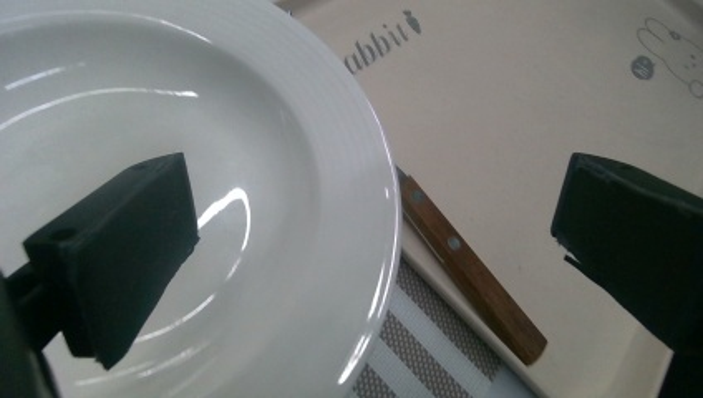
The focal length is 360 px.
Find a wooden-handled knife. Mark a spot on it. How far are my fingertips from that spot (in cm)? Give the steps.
Where the fingertips would meet: pixel (367, 183), depth ≈ 10.8 cm
Wooden-handled knife: pixel (468, 271), depth ≈ 16.0 cm
Forward = object depth - fingertip depth = 16.0 - 10.8 = 5.2 cm
Right of the fingertips ≈ 4.7 cm
Down from the fingertips ≈ 3.7 cm
Total distance = √(forward² + right² + down²) = √(5.2² + 4.7² + 3.7²) = 7.9 cm
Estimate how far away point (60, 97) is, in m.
0.148
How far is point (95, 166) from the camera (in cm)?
14.4
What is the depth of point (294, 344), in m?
0.118
